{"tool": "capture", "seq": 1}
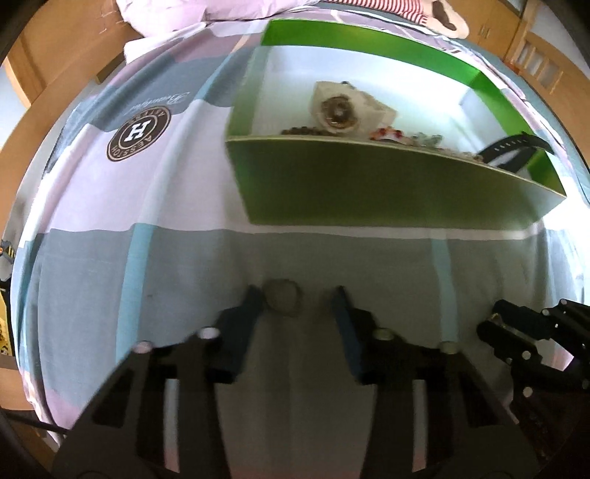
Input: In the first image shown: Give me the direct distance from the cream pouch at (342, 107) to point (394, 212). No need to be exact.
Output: about 85 mm
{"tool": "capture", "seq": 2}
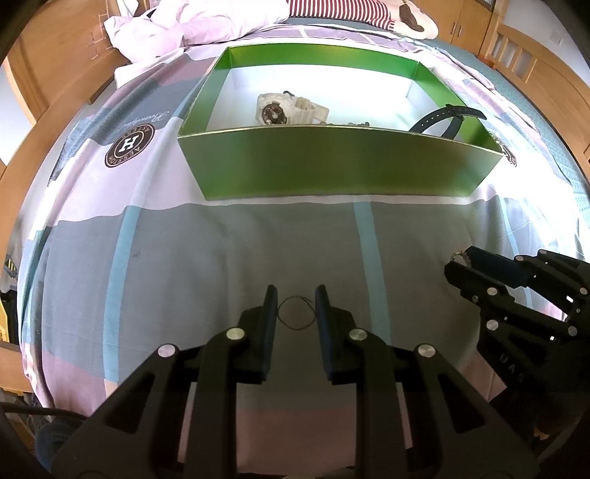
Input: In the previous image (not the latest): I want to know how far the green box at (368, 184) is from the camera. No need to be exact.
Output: about 98 mm
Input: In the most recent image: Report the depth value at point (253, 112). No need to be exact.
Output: about 240 mm
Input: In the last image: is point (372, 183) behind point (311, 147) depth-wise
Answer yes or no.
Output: yes
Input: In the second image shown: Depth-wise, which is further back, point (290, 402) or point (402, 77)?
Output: point (402, 77)
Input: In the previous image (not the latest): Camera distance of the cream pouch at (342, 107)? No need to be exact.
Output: about 143 mm
